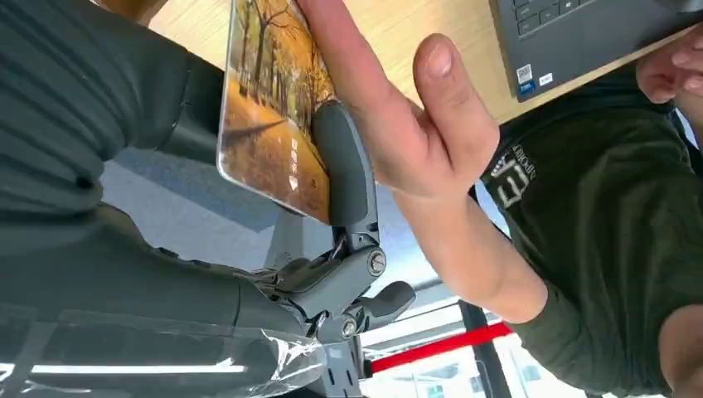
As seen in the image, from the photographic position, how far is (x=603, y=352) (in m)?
0.53

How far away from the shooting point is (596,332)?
53.9cm

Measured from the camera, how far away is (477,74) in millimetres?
441
